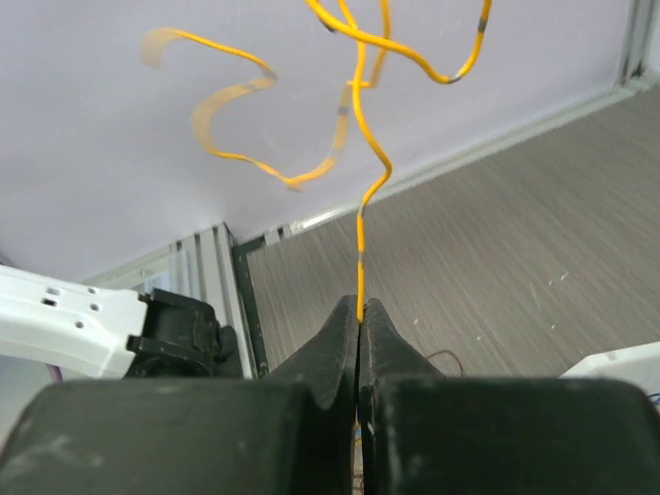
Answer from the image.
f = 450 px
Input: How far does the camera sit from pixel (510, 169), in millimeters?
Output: 603 mm.
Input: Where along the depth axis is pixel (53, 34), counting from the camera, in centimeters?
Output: 50.8 cm.
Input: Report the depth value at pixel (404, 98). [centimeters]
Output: 65.6 cm.
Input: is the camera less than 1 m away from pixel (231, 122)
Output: Yes.
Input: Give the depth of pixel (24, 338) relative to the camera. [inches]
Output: 13.1 in.
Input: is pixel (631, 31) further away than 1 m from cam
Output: No.
